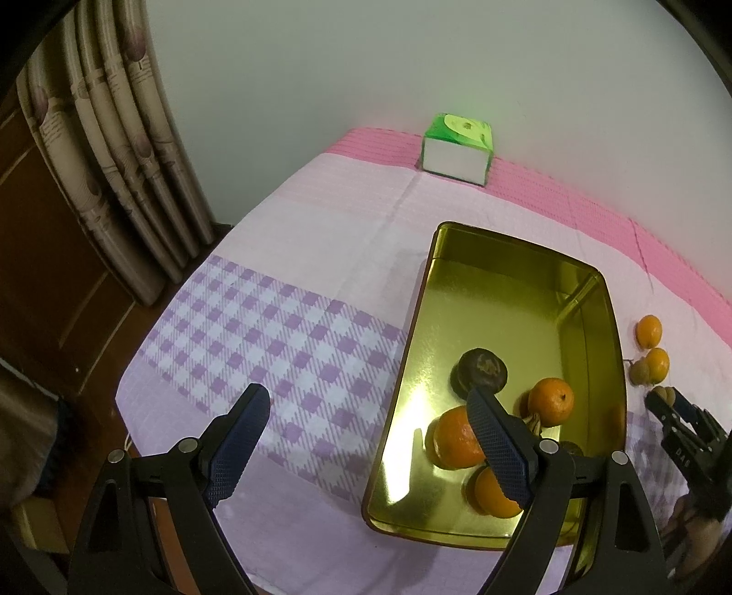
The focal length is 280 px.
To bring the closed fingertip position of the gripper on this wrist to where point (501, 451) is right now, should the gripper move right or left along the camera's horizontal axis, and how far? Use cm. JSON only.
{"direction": "right", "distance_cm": 4.4}

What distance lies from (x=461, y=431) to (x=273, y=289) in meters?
0.196

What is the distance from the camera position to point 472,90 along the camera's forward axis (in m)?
0.328

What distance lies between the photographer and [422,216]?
12.01 inches

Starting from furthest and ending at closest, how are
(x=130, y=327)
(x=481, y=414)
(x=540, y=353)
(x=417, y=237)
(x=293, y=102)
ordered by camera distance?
1. (x=130, y=327)
2. (x=293, y=102)
3. (x=417, y=237)
4. (x=540, y=353)
5. (x=481, y=414)

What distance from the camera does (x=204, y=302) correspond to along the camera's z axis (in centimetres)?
24.4

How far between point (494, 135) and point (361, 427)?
480 millimetres

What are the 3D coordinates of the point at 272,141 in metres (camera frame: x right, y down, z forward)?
(-0.230, -0.411, 0.572)

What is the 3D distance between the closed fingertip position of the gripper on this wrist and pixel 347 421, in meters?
0.072

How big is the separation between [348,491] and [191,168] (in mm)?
1047

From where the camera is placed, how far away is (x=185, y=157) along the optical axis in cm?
71.1

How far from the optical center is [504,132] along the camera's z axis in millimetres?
364

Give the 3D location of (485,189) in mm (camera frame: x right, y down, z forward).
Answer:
(167, -170, 346)

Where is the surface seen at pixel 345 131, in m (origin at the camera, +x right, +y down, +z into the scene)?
(-0.043, -0.363, 0.491)

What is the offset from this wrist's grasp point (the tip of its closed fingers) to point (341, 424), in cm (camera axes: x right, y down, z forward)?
(-1.7, 4.5, 5.5)

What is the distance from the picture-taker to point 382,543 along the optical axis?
0.450ft

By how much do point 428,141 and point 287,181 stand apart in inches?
7.92

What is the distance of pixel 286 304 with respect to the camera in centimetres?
24.0

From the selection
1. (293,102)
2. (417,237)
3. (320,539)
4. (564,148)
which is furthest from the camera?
(293,102)

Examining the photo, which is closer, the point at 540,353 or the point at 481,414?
the point at 481,414

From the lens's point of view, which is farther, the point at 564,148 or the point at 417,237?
the point at 564,148

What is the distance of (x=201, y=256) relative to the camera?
37.71 inches

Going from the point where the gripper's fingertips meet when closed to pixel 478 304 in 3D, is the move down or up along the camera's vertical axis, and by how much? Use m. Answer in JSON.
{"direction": "up", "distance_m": 0.039}

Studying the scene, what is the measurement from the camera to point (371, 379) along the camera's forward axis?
0.203 meters

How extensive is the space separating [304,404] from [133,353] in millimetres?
1018

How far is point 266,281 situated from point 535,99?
47.4 cm
